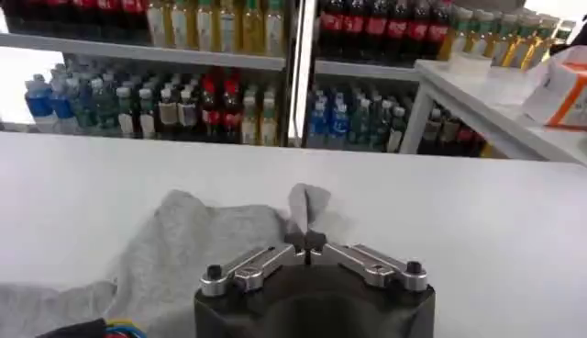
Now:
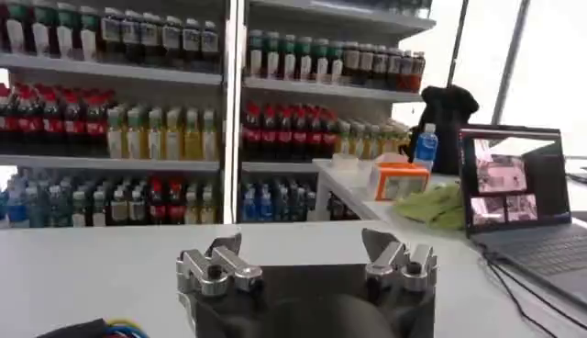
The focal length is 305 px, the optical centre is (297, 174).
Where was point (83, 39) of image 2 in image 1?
out of view
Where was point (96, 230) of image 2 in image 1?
[98, 143]
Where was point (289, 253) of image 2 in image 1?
[448, 223]
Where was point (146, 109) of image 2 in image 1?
out of view
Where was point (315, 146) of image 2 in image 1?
[415, 43]
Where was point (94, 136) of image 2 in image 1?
[131, 14]
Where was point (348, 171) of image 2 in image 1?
[474, 79]
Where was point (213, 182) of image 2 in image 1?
[276, 85]
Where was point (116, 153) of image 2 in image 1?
[160, 40]
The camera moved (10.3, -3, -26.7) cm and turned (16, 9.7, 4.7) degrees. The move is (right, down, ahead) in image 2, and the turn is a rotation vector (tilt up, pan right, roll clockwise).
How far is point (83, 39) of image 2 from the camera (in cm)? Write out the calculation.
Same point in image 1: out of view, so can't triangulate
Depth ≈ 110.4 cm
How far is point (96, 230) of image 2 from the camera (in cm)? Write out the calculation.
Same point in image 1: (98, 143)
Lens distortion: small
With the camera's turn undone = (98, 143) rotated by (-16, -9.7, -4.7) degrees = (11, 252)
Parallax in x = 11 - 96 = -85 px
Pixels from centre = 11 - 297 = -286 px
Depth = (focal length × move right - pixels from centre × move ahead) / parallax = (305 × 10.3 - (-286) × (-26.7)) / (-85) = (3141.5 - 7636.2) / (-85) = -4494.7 / (-85) = 52.9 cm
